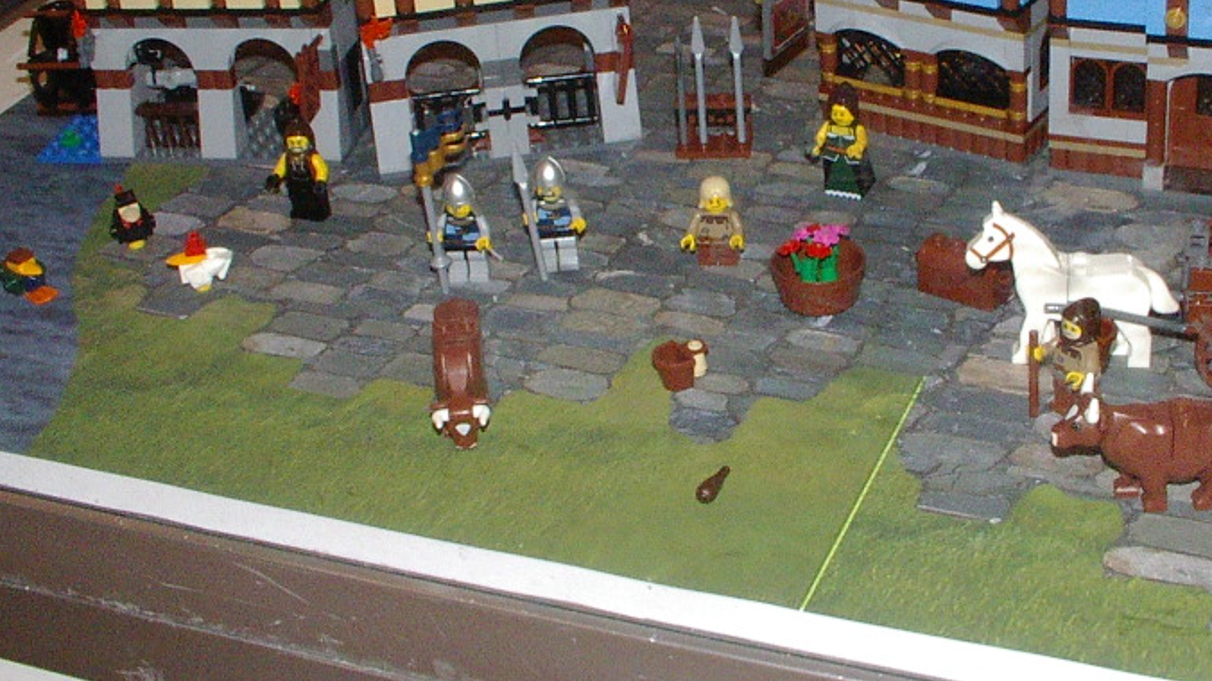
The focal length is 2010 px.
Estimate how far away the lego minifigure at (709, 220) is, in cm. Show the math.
Endpoints: (712, 174), (712, 266)
Physical size ≈ 3.5 cm
Size in the image = 266 - 174 = 92 px
Depth = focal length * physical size / size in the image = 2010 * 3.5 / 92 = 76.5 cm
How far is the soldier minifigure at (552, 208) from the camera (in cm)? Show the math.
Endpoints: (540, 157), (573, 271)
Physical size ≈ 4.6 cm
Size in the image = sqrt((573 - 540)^2 + (271 - 157)^2) = 119 px
Depth = focal length * physical size / size in the image = 2010 * 4.6 / 119 = 77.7 cm
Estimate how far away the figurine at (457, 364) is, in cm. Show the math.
Endpoints: (461, 298), (461, 448)
Physical size ≈ 5.0 cm
Size in the image = 448 - 298 = 150 px
Depth = focal length * physical size / size in the image = 2010 * 5.0 / 150 = 67.0 cm
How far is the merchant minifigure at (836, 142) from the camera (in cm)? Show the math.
Endpoints: (842, 86), (858, 198)
Physical size ≈ 4.7 cm
Size in the image = sqrt((858 - 842)^2 + (198 - 86)^2) = 113 px
Depth = focal length * physical size / size in the image = 2010 * 4.7 / 113 = 83.6 cm
